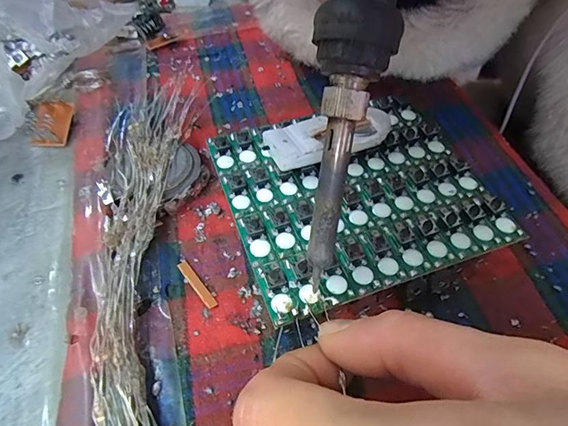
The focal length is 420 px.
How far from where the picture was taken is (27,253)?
16.3cm

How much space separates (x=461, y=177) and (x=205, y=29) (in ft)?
0.604

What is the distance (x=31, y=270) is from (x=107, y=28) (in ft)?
0.439

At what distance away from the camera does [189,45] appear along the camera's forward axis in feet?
0.819

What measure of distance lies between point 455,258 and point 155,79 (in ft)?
0.585

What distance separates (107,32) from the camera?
0.725 feet

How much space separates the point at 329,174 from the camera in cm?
11.9

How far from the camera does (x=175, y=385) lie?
13.0 centimetres

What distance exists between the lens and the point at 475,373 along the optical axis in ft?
0.276

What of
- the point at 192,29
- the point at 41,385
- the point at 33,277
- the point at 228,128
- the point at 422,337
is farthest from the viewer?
the point at 192,29

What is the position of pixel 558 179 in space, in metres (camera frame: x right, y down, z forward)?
(0.122, -0.015, 0.185)

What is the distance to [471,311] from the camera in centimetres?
14.3

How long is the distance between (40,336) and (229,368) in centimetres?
6.8

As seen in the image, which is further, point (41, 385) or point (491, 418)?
point (41, 385)

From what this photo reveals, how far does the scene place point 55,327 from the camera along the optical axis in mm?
145

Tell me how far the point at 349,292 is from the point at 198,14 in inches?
8.96

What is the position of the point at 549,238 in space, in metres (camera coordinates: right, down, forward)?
(0.103, 0.010, 0.162)

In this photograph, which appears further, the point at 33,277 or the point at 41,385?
the point at 33,277

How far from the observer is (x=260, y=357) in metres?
0.135

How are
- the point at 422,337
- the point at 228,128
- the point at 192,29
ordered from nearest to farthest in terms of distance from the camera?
1. the point at 422,337
2. the point at 228,128
3. the point at 192,29

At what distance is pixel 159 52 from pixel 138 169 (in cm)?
10.6

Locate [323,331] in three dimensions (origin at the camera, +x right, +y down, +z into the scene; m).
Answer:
(0.011, 0.033, 0.118)

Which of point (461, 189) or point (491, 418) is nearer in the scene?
point (491, 418)
